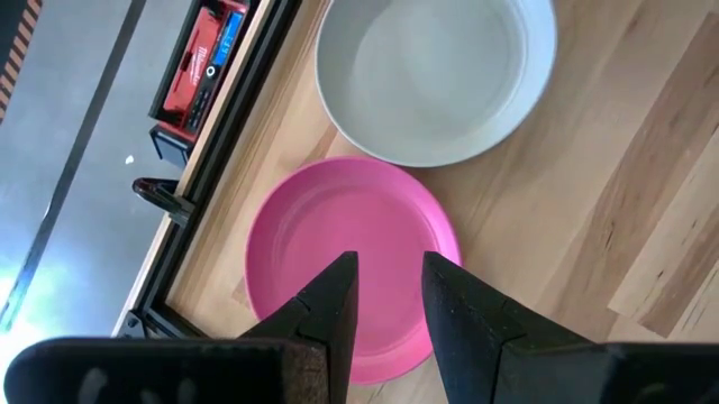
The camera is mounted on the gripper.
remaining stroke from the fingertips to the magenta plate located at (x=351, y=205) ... 21.9 cm
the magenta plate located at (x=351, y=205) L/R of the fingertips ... left
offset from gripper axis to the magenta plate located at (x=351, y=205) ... left 2.1 cm, down 6.0 cm
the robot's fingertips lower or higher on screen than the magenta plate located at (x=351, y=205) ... lower
